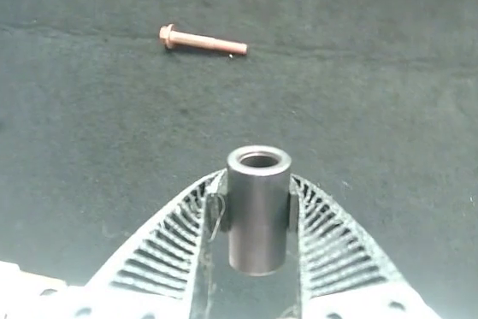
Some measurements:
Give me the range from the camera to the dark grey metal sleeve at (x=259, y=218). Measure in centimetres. 12.2 cm
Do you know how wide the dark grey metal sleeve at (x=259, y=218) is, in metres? 0.020 m
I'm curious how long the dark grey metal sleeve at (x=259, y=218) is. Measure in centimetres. 4.3 cm
